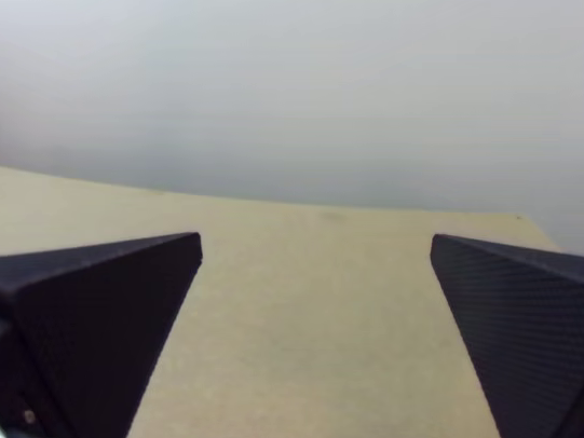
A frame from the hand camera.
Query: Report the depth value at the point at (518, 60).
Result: The depth is 52.4 cm.
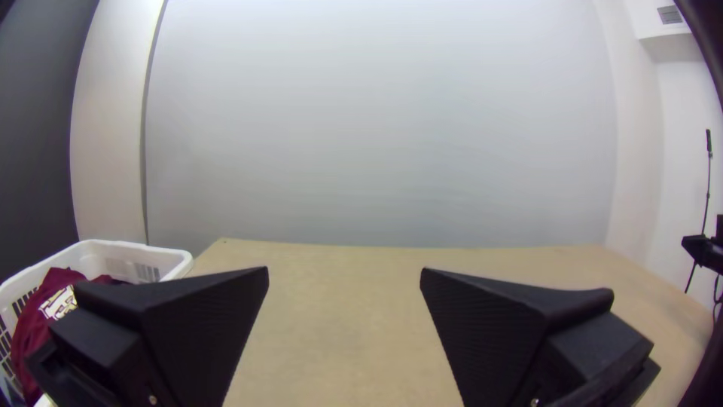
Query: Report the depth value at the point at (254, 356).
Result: The depth is 20.1 cm.
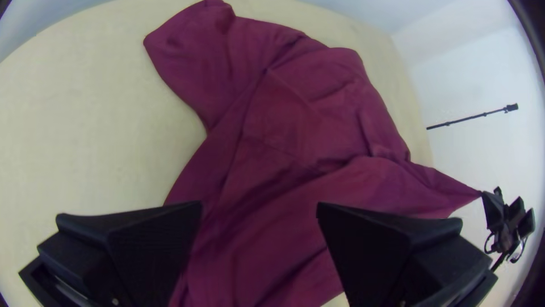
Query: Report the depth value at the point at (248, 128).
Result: The depth is 20.6 cm.
